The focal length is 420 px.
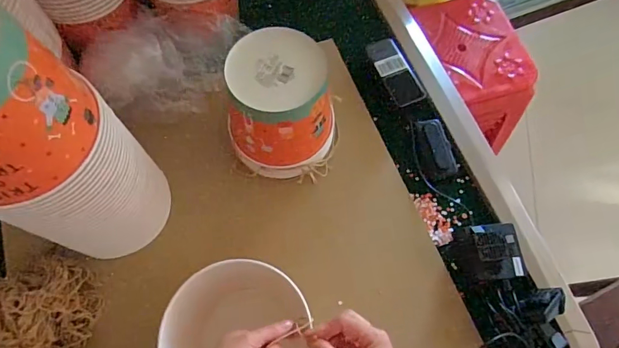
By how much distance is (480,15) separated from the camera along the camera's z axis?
1.031m

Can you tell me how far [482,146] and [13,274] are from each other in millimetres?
716

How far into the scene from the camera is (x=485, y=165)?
2.201ft

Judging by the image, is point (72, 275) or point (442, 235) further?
point (442, 235)

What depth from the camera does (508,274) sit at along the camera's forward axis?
1.885 feet

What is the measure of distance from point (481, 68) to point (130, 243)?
2.672ft

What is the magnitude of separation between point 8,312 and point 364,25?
67.7cm

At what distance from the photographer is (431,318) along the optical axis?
578 millimetres

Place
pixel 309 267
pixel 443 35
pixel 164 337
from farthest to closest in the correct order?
pixel 443 35, pixel 309 267, pixel 164 337

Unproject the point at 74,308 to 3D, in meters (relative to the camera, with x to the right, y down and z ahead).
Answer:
(-0.311, 0.179, 0.558)

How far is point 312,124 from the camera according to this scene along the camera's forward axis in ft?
1.848

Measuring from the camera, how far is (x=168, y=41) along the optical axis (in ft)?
2.189

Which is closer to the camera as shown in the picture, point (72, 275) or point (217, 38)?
point (72, 275)

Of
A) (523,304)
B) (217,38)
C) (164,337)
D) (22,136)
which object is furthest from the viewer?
(217,38)

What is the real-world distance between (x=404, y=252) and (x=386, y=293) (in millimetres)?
63

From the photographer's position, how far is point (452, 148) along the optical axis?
2.240ft

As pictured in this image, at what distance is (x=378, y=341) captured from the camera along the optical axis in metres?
0.421

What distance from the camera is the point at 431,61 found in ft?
2.486

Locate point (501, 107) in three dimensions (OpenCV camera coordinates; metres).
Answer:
(0.466, -0.162, 1.020)

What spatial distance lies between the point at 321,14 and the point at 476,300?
0.559 meters

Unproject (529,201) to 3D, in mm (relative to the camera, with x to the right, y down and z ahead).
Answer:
(797, 100, 1523)

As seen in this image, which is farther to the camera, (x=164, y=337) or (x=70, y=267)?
(x=70, y=267)

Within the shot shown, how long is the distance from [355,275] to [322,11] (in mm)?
489
